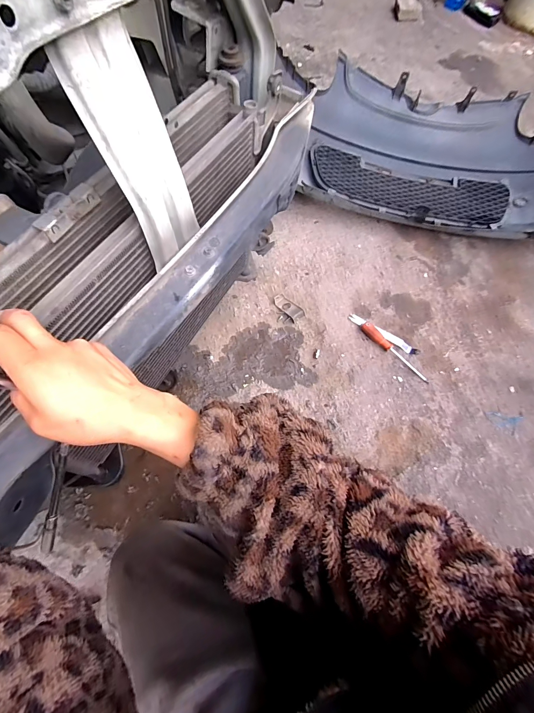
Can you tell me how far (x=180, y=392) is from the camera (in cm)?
89.4

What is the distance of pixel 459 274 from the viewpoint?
3.778 feet

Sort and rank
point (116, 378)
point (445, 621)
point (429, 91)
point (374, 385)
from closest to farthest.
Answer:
point (445, 621)
point (116, 378)
point (374, 385)
point (429, 91)

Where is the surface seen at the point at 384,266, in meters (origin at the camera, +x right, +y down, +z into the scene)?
(0.417, -0.318, 1.149)

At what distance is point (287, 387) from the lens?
0.936m

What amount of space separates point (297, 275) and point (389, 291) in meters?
0.314

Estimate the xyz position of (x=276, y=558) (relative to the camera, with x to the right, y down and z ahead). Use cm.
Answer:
(0.8, 16.3, 26.0)

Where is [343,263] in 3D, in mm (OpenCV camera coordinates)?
(267, -326, 1137)

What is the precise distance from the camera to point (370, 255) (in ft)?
3.814

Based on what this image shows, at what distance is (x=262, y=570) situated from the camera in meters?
0.257

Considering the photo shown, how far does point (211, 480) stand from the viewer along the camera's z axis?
249 mm

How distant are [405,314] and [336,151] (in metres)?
0.722

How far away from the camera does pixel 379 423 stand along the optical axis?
90.4 centimetres

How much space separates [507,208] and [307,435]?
4.685 feet

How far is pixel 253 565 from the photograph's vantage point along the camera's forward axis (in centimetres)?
25.0

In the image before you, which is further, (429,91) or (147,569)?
(429,91)

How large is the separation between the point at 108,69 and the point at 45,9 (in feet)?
0.187

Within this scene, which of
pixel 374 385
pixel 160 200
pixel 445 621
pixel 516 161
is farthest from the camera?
pixel 516 161

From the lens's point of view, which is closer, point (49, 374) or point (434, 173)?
point (49, 374)

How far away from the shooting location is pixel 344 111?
1308mm

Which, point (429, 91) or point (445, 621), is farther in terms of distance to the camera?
point (429, 91)

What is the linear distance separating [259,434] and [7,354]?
0.199m

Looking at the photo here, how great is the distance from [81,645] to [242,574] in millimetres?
145
